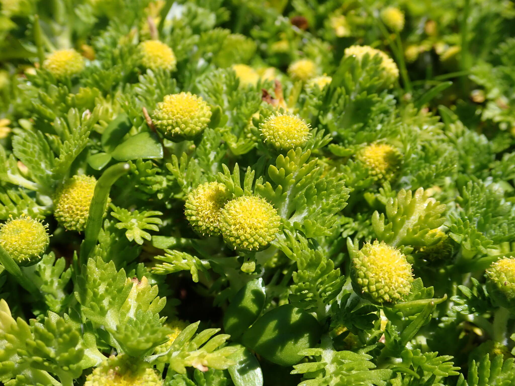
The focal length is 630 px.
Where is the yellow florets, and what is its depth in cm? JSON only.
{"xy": [381, 274], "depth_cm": 8.1}
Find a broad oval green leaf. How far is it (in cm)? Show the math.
Position in the image: (283, 335)
Edge pixels: (243, 343), (319, 327)
Apparent size = √((319 − 243)² + (343 − 327)²) = 78 px
Physical size ≈ 1.1 cm
Depth = focal length × physical size ÷ apparent size = 630 × 1.1 ÷ 78 = 8.9 cm
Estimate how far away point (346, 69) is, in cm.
10.4
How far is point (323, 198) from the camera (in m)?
0.09
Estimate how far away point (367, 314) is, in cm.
8.5
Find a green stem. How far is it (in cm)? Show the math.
Position in the image: (99, 207)
Edge pixels: (81, 261), (116, 164)
Apparent size = √((116 − 81)² + (261 − 164)²) = 103 px
Physical size ≈ 1.4 cm
Depth = focal length × physical size ÷ apparent size = 630 × 1.4 ÷ 103 = 8.6 cm
